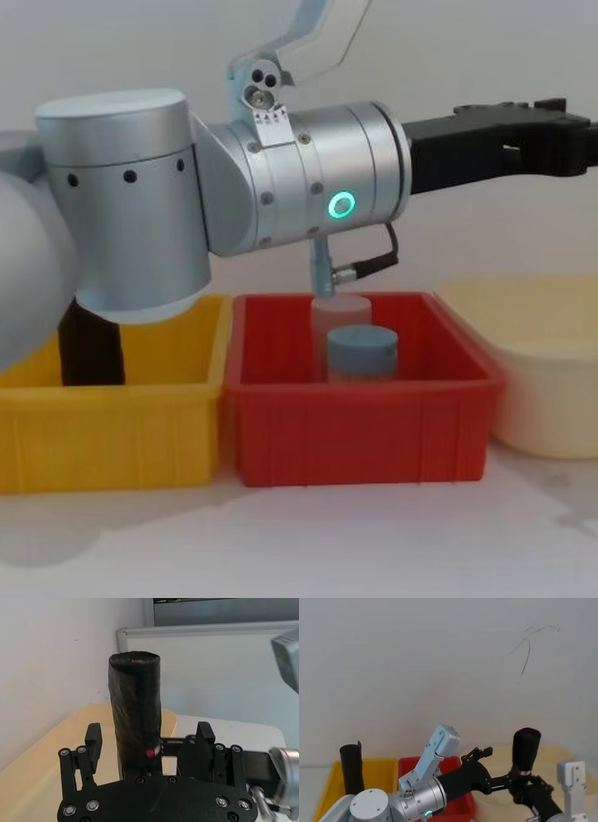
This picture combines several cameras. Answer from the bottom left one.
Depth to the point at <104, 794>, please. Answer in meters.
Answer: 0.112 m
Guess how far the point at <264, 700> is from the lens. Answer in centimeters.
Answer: 79.2 cm
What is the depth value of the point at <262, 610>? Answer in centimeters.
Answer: 90.7 cm
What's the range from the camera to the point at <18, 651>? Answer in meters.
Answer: 0.432 m
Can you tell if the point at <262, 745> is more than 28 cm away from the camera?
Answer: yes
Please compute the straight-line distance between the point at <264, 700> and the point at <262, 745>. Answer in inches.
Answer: 8.4 in
